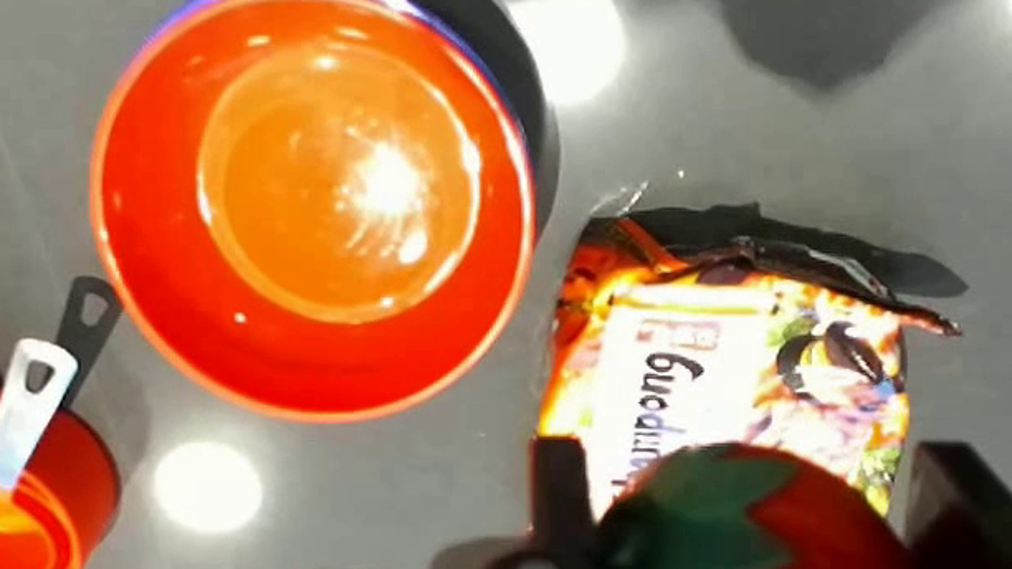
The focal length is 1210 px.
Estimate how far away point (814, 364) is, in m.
0.405
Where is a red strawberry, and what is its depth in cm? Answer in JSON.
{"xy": [756, 558], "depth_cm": 15.3}
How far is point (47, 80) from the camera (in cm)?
42.5
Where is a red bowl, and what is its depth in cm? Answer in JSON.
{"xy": [308, 161], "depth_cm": 42.1}
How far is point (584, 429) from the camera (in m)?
0.432
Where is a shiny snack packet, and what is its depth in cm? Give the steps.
Location: (733, 318)
Endpoints: (554, 359), (905, 359)
Span in the image = 905 − 554 = 351 px
Real span ≈ 11.7 cm
Distance from the camera = focal length × real span ÷ span in the image = 1210 × 11.7 ÷ 351 = 40.3 cm
